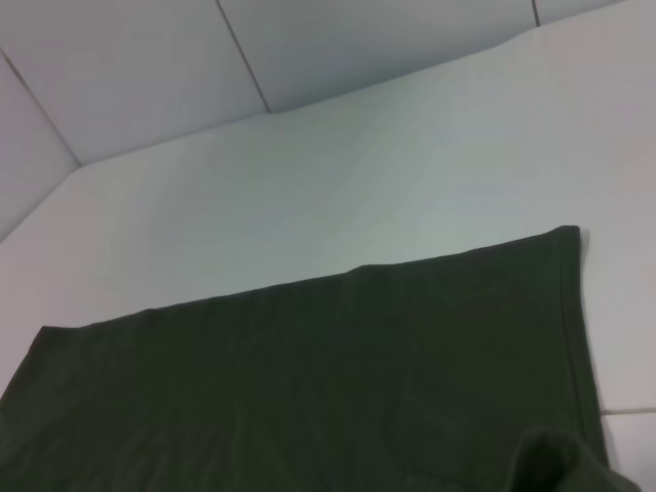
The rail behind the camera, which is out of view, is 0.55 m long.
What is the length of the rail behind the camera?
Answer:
0.55 m
In terms of distance from the camera, does the point at [309, 390] exceed point [252, 183]? (yes/no)
Answer:
No
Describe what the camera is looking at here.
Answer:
A piece of dark green fabric is spread over a plain white surface and fills much of the lower part of the view. Behind it are pale grey panels with thin dark seams between them. A dark, blurry shape pokes in at the bottom right.
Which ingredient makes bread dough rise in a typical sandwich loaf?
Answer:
Yeast
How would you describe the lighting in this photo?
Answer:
The lighting is soft and fairly dim, with no harsh shadows.
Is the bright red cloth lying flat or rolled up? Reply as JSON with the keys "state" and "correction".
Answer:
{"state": "lying flat", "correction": "The cloth is dark green, not bright red."}
Camera distance of point [346, 377]? Round it.
Answer:
42 centimetres
